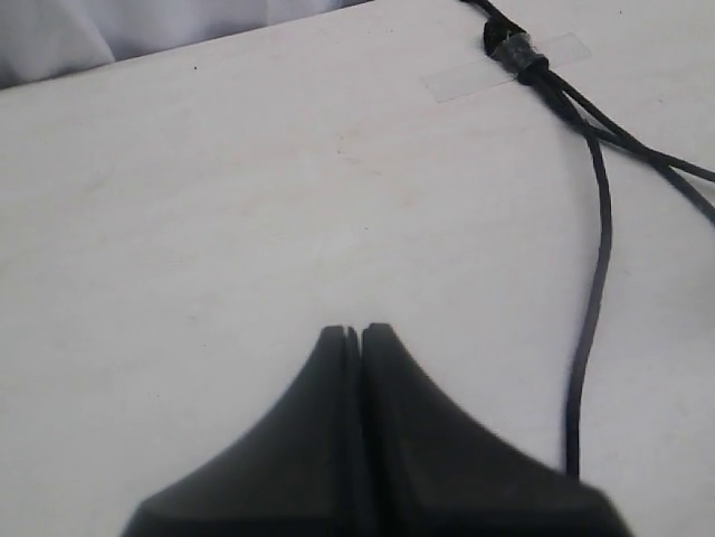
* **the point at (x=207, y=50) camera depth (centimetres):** 46.8
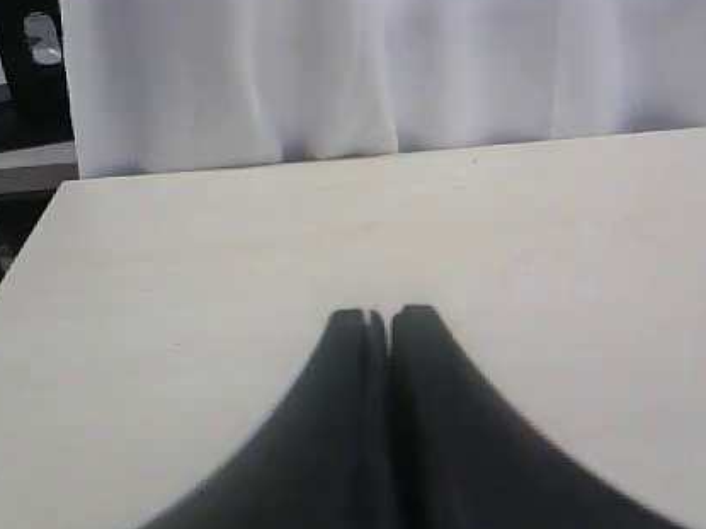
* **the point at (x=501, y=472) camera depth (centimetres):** 7.5
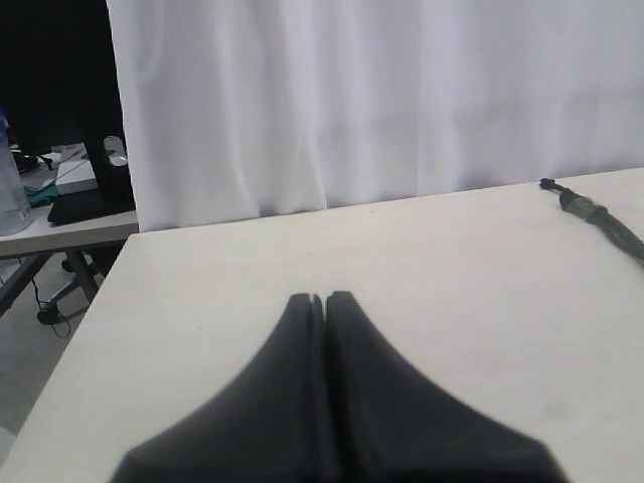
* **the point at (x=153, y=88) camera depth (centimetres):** 62.2
